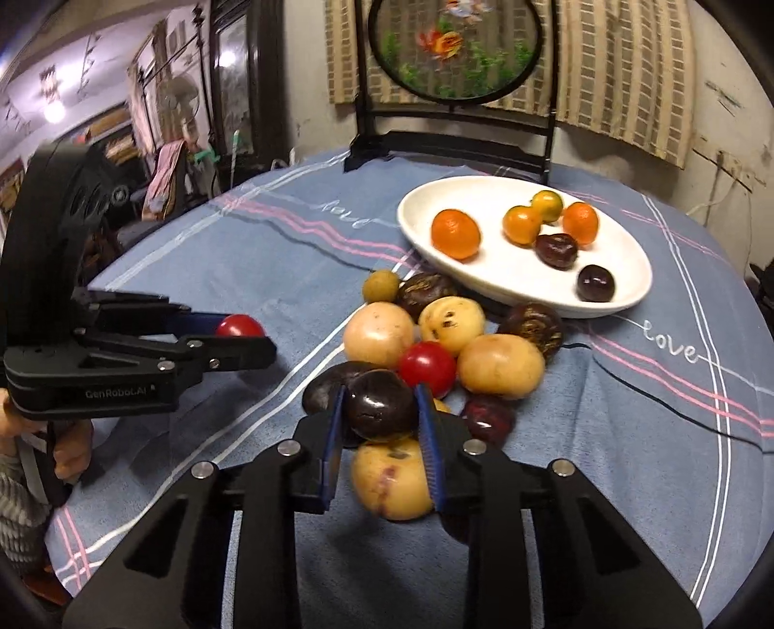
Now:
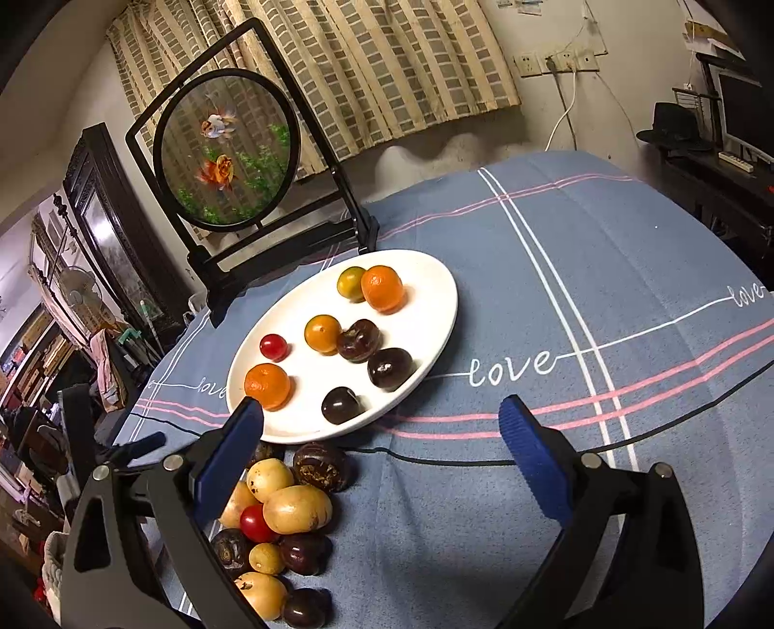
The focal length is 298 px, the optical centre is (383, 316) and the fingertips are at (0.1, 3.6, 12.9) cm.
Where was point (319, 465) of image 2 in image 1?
[549, 328]
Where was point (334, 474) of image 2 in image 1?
[554, 344]
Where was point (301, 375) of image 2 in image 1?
[485, 248]
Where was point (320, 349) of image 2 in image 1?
[514, 236]
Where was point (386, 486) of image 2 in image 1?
[594, 379]
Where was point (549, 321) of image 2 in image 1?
[694, 331]
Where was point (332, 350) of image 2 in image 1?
[526, 243]
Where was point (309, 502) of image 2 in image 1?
[530, 361]
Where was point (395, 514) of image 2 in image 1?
[602, 409]
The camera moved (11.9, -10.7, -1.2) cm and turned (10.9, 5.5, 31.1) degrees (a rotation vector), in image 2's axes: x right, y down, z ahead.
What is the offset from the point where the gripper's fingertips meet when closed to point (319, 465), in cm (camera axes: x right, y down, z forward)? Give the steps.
Match in image 1: (549, 328)
Lens distortion: too large to triangulate
Depth by eye ≈ 17.1 cm
Right of the camera ≈ -4.1 cm
Down from the camera ≈ 9.6 cm
Offset = (right, down, depth) - fingertips = (-4.1, 9.6, 17.1) - (0.1, 3.6, 12.9) = (-4.2, 6.0, 4.2) cm
Would closing now pinch that exact spot? no
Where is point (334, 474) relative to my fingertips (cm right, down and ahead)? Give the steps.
Match in image 1: (554, 344)
Lens distortion: too large to triangulate
Depth by eye ≈ 17.2 cm
Right of the camera ≈ -3.2 cm
Down from the camera ≈ 10.3 cm
Offset = (right, down, depth) - fingertips = (-3.2, 10.3, 17.2) - (0.1, 3.6, 12.9) = (-3.3, 6.7, 4.3) cm
Would closing now pinch that exact spot? no
